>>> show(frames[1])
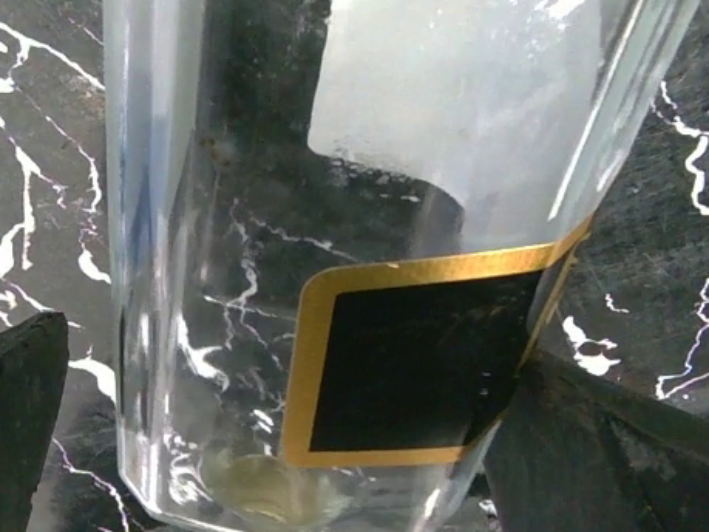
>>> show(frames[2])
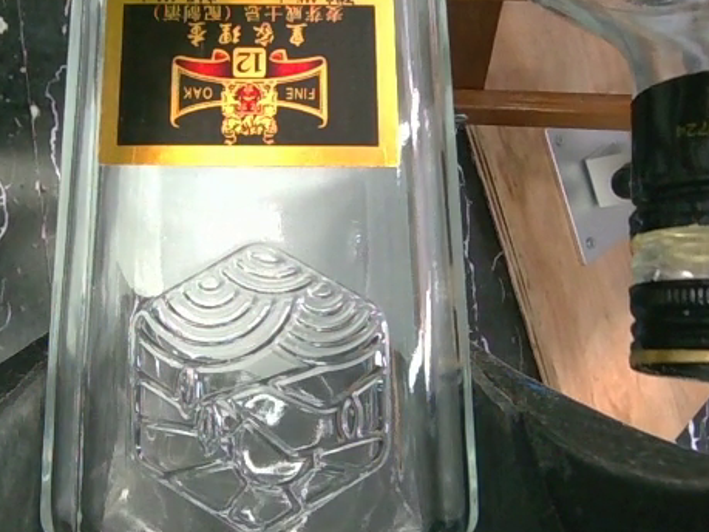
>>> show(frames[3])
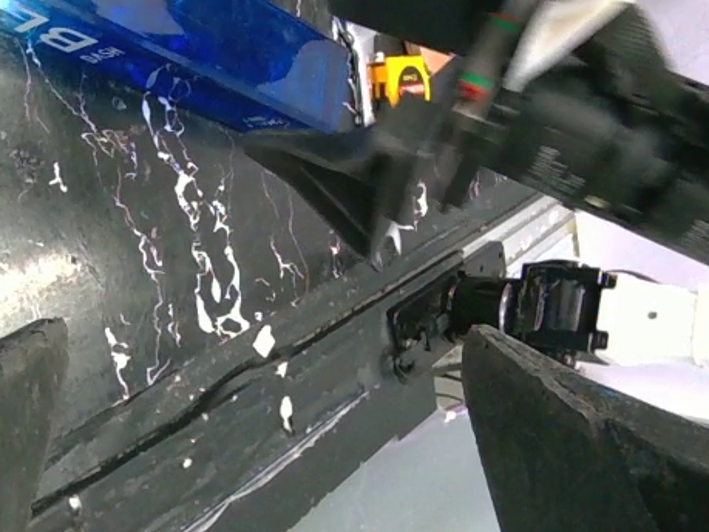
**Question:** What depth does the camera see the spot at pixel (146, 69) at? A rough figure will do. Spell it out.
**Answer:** thirty-four centimetres

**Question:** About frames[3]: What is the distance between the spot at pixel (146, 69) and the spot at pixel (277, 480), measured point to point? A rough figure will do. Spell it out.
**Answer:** thirty centimetres

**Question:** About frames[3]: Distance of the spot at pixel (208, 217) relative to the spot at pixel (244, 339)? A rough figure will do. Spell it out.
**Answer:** nine centimetres

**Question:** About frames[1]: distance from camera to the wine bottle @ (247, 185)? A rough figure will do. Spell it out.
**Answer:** eight centimetres

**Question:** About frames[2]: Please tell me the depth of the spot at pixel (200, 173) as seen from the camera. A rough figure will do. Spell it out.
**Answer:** ten centimetres

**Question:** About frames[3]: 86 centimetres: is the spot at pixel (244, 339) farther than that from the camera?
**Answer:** nope

